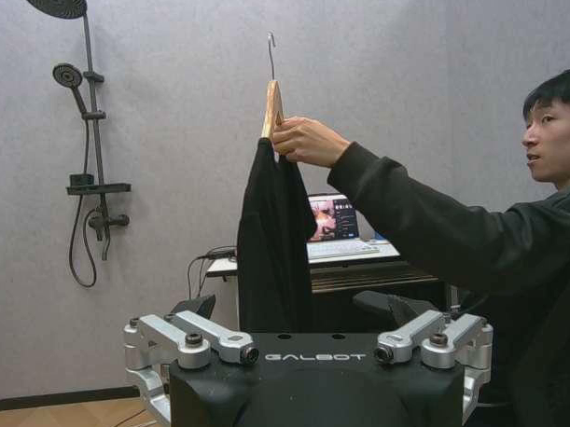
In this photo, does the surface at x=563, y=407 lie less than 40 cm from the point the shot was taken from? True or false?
False.
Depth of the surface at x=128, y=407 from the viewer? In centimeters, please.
180.0 cm.
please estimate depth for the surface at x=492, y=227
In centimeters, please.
50.8 cm.
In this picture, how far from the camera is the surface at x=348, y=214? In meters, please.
1.731 m.
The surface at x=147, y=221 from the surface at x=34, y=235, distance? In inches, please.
22.8 in.
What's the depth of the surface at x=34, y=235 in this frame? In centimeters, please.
184.3 cm.
